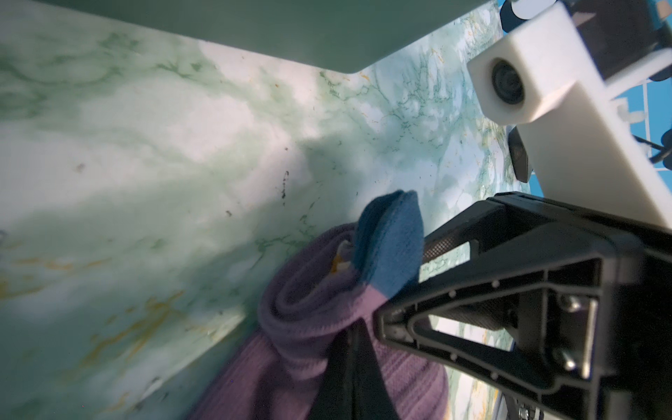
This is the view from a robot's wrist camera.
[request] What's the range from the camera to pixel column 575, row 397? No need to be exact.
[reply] Seen from the camera, pixel column 575, row 397 lies at a depth of 0.08 meters.
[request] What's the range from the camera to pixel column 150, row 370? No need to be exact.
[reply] Seen from the camera, pixel column 150, row 370 lies at a depth of 0.07 meters.
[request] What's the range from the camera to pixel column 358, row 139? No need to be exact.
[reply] Seen from the camera, pixel column 358, row 139 lies at a depth of 0.14 meters.
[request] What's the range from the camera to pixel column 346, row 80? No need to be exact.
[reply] Seen from the camera, pixel column 346, row 80 lies at a depth of 0.14 meters.
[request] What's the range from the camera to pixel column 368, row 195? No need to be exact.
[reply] Seen from the camera, pixel column 368, row 195 lies at a depth of 0.14 meters.
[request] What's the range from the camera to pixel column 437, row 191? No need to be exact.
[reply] Seen from the camera, pixel column 437, row 191 lies at a depth of 0.21 meters.
